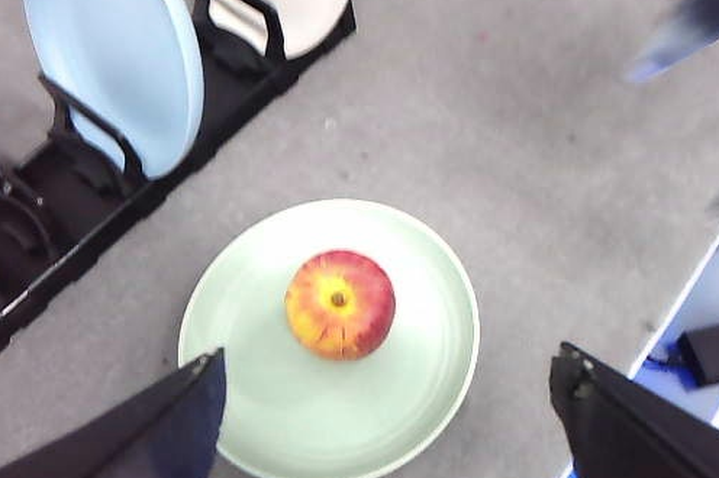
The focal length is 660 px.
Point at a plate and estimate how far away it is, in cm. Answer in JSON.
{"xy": [280, 423], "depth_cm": 43.3}
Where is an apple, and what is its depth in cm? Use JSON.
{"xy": [339, 303], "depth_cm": 40.6}
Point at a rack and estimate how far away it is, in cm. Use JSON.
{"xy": [48, 196], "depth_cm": 53.5}
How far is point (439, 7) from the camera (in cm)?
61.5
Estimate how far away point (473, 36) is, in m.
0.594
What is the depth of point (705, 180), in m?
0.499
